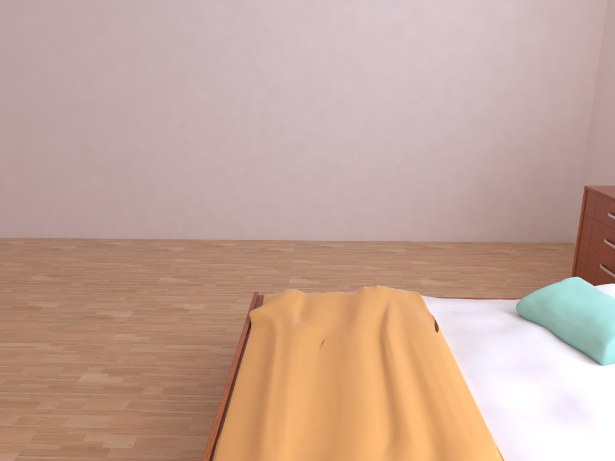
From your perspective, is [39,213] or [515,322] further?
[39,213]

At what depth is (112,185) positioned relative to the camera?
4.05 meters

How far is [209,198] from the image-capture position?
13.3 feet

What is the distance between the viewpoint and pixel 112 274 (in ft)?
11.2

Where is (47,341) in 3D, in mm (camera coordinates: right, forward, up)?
(-1247, 2556, -532)

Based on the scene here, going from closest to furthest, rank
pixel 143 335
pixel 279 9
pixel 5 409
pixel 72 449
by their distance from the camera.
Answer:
pixel 72 449, pixel 5 409, pixel 143 335, pixel 279 9

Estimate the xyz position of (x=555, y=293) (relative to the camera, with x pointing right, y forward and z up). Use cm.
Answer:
(94, 202, -24)

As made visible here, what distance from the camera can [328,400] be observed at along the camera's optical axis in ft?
5.02

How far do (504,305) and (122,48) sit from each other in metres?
3.09

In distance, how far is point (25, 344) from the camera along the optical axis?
2.52 m

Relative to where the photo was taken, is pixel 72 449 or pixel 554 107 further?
pixel 554 107

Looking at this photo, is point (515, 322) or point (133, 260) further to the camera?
point (133, 260)

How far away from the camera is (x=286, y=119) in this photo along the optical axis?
388 centimetres

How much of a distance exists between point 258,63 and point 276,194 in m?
0.95

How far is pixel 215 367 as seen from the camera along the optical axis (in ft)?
7.63

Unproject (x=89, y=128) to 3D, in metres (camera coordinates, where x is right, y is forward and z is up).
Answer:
(-1.61, 3.93, 0.76)

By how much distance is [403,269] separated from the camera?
352cm

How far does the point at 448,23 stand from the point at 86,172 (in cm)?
284

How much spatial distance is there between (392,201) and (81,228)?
7.93 feet

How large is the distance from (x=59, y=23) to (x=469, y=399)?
12.1ft

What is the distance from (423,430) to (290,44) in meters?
3.00

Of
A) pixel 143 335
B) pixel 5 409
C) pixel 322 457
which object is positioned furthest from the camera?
pixel 143 335

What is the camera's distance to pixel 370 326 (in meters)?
1.96
